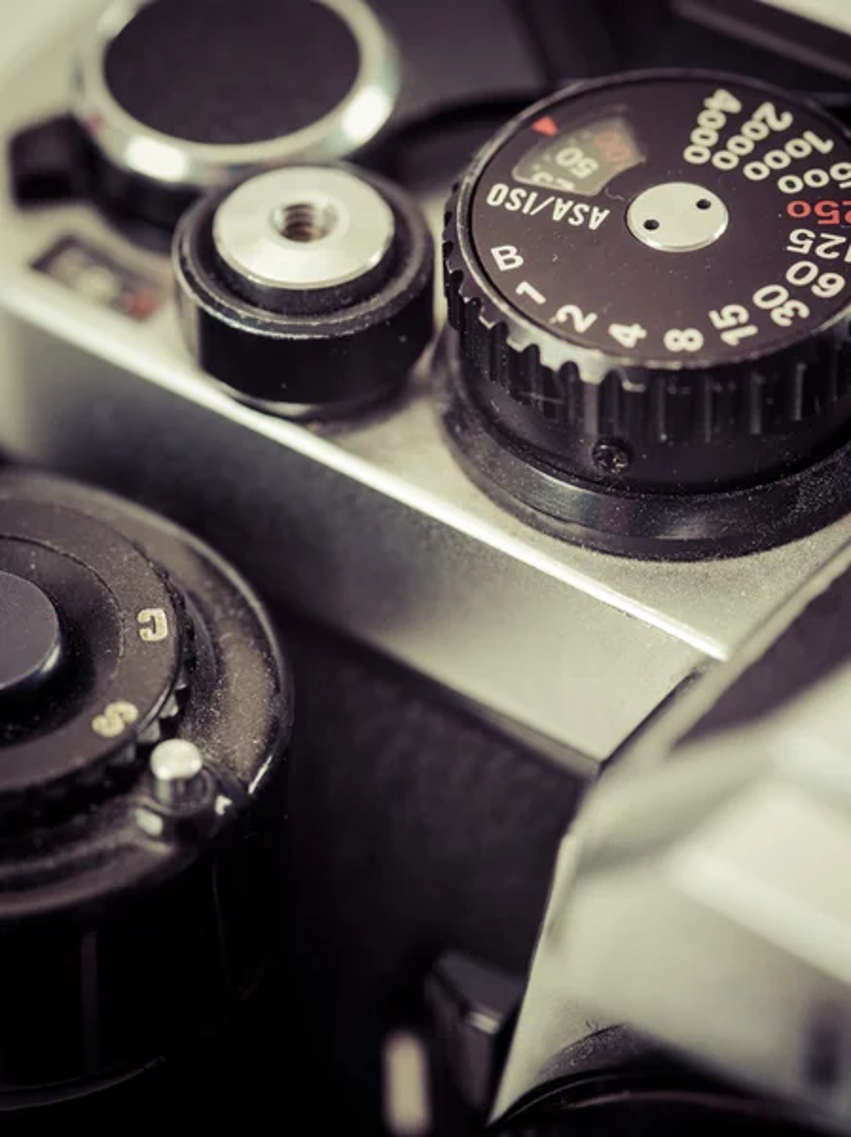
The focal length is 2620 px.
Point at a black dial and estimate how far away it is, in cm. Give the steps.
Position in the image: (307, 288)
Edges: (175, 273), (433, 304)
Apparent size = √((433 − 175)² + (304 − 273)²) = 260 px
Physical size ≈ 1.3 cm
Depth = focal length × physical size / apparent size = 2620 × 1.3 / 260 = 13.1 cm
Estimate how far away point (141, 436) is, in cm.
14.0
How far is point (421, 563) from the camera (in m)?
0.133
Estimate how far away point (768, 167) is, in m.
0.127
